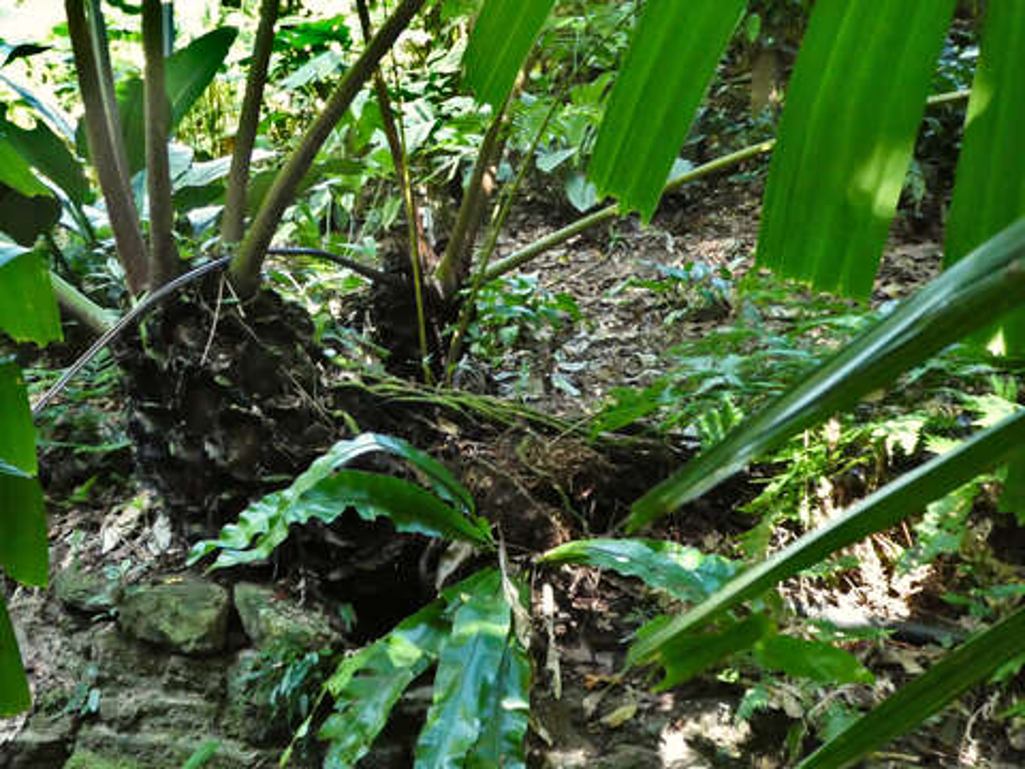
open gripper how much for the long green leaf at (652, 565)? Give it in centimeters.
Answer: 7 centimeters
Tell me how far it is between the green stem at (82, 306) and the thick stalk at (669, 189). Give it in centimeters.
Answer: 115 centimeters
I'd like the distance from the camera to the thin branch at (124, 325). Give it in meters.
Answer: 1.75 meters
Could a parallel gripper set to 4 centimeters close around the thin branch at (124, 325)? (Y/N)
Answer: Y
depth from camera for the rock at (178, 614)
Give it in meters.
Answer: 1.99 meters
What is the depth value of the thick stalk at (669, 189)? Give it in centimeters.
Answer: 222 centimeters
